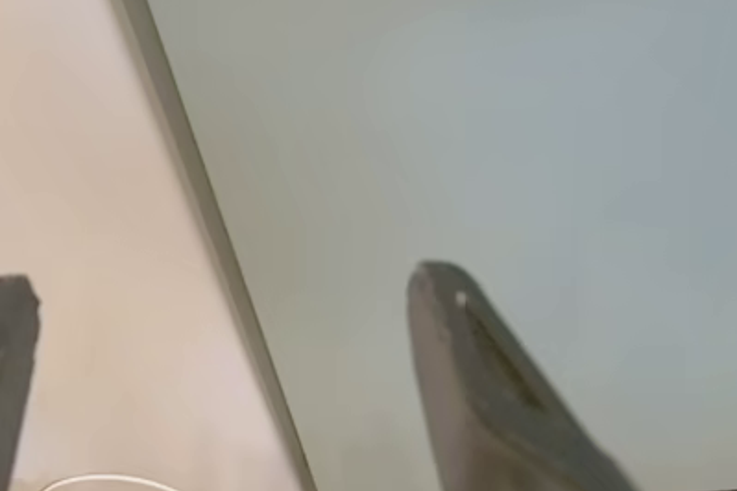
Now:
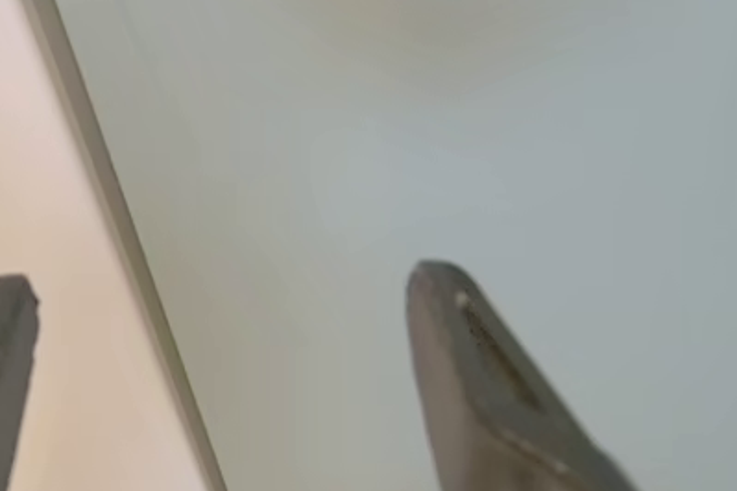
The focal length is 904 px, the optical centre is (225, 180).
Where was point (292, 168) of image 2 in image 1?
[374, 11]
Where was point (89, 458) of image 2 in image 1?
[126, 351]
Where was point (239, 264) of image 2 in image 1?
[303, 131]
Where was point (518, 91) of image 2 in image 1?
out of view
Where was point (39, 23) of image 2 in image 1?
out of view
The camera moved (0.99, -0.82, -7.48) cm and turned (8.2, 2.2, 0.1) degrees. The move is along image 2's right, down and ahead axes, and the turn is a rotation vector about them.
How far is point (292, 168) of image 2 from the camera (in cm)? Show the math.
Same point in image 1: (374, 11)
Lens distortion: small
Corrected for the turn = (374, 11) rotated by (-8.2, -2.2, -0.1) degrees = (336, 143)
Disparity in x = 336 - 292 = 44 px
Pixels from centre = 336 - 225 = 111 px
Depth = (focal length * move right - pixels from centre * move ahead) / disparity = (904 * 0.99 - 111 * (-7.48)) / 44 = (894.96 - (-830.28)) / 44 = 1725.24 / 44 = 39.2 cm
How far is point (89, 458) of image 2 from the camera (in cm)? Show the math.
Same point in image 1: (126, 351)
Lens distortion: small
Corrected for the turn = (126, 351) rotated by (-8.2, -2.2, -0.1) degrees = (87, 491)
Disparity in y = 491 - 458 = 33 px
Pixels from centre = 491 - 180 = 311 px
Depth = (focal length * move down - pixels from centre * move ahead) / disparity = (904 * (-0.82) - 311 * (-7.48)) / 33 = (-741.28 - (-2326.28)) / 33 = 1585 / 33 = 48.0 cm
